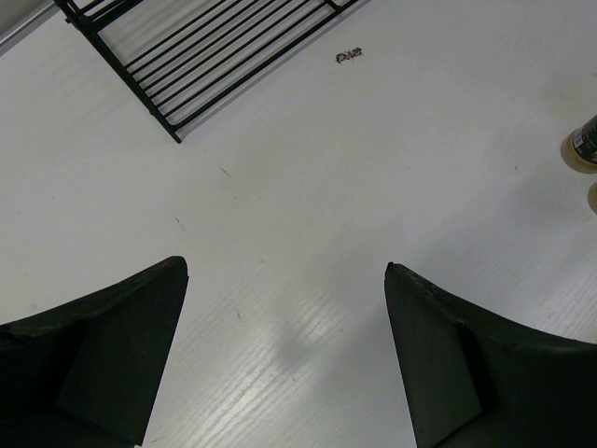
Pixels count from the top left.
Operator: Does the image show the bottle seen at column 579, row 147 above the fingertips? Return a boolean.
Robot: True
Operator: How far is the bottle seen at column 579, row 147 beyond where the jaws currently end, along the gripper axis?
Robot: About 16.3 centimetres
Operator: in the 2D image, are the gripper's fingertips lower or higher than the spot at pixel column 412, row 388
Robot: Higher
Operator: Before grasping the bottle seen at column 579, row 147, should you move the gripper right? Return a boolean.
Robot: True
